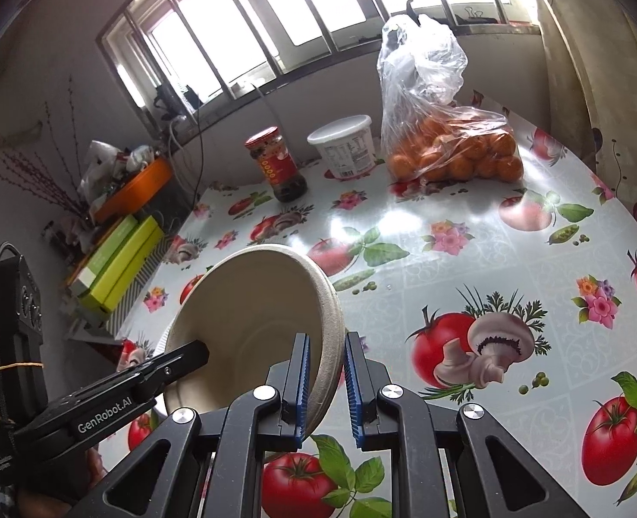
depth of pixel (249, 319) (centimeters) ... 18
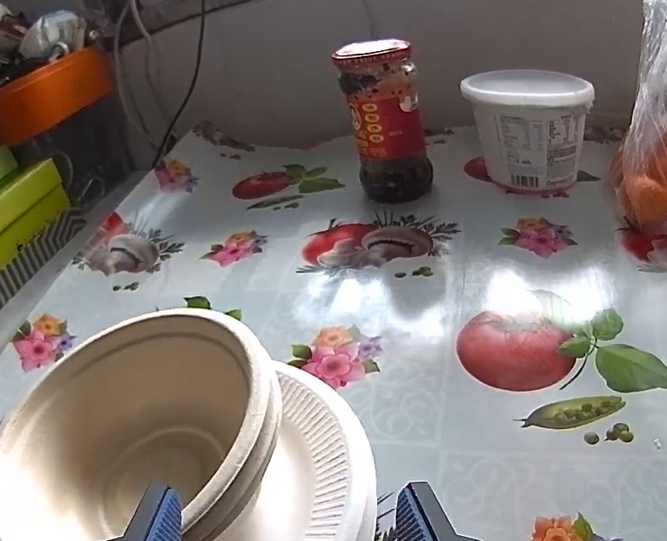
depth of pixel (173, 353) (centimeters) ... 22
